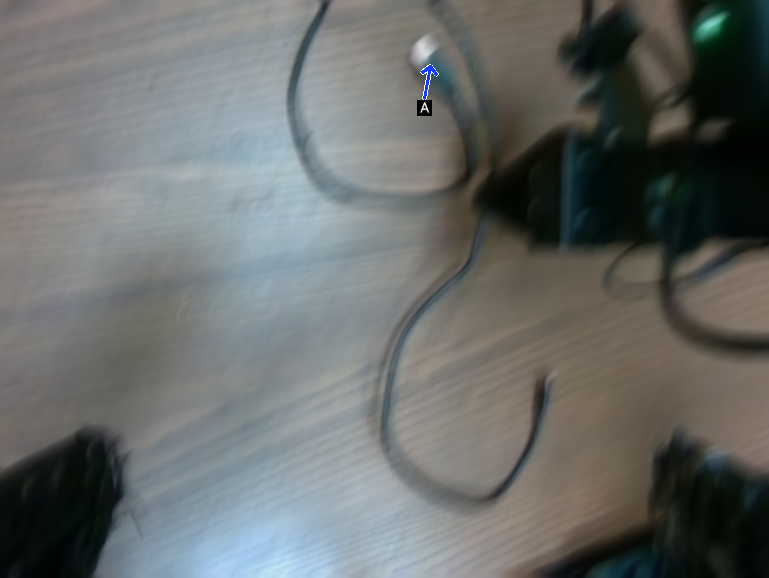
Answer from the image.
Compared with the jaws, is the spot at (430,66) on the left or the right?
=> Right
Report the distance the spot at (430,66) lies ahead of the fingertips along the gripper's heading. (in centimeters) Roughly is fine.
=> Approx. 39 centimetres
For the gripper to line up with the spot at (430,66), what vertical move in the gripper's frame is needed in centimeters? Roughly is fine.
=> Up by 2 centimetres
